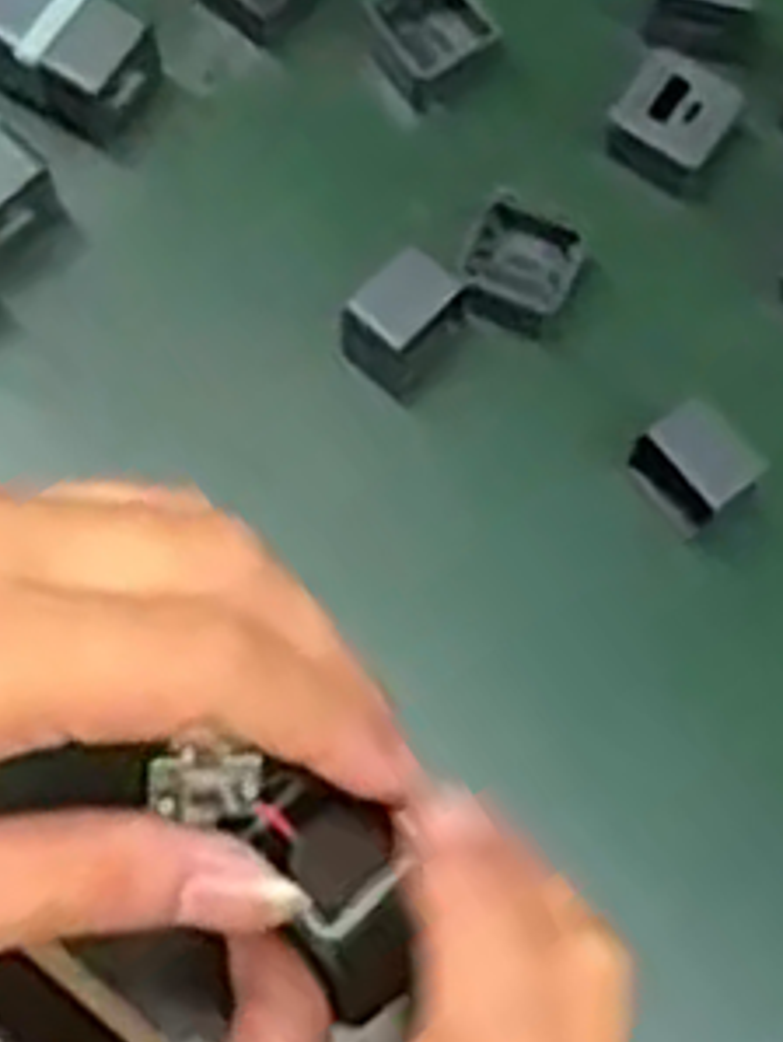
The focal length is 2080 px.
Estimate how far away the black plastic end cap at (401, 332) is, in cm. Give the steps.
Edges: (447, 269), (360, 372)
Physical size ≈ 3.0 cm
Size in pixels = √((447 − 360)² + (372 − 269)²) = 135 px
Distance from the camera = focal length × physical size / size in pixels = 2080 × 3.0 / 135 = 46.2 cm
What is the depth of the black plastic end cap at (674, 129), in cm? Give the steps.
Edges: (707, 65), (637, 170)
Physical size ≈ 3.0 cm
Size in pixels = √((707 − 637)² + (170 − 65)²) = 126 px
Distance from the camera = focal length × physical size / size in pixels = 2080 × 3.0 / 126 = 49.5 cm
